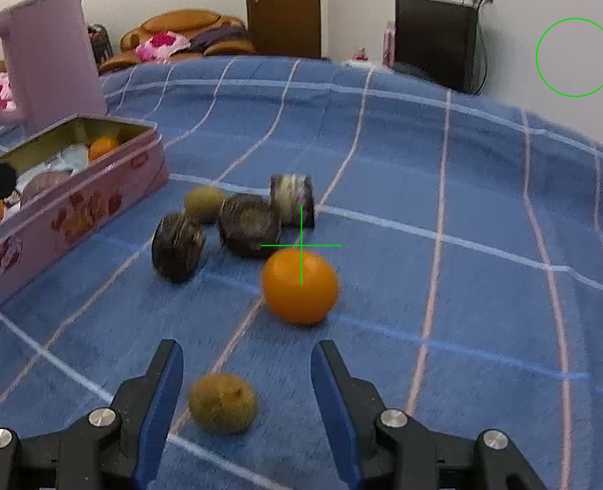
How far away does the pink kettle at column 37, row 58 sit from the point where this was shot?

about 0.32 meters

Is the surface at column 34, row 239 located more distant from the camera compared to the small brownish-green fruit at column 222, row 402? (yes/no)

yes

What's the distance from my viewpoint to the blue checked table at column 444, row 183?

about 0.30 meters

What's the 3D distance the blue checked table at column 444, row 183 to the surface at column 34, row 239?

about 0.33 meters

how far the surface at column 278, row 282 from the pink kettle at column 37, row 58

about 0.45 meters

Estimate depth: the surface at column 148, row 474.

about 0.06 meters

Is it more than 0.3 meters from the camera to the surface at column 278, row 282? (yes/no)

no

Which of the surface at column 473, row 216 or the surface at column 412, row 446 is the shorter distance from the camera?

the surface at column 412, row 446

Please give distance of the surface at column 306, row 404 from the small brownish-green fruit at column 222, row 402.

about 0.04 meters

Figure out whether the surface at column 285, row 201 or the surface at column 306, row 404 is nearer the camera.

the surface at column 306, row 404

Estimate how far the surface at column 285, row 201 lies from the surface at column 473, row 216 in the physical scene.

about 0.15 meters

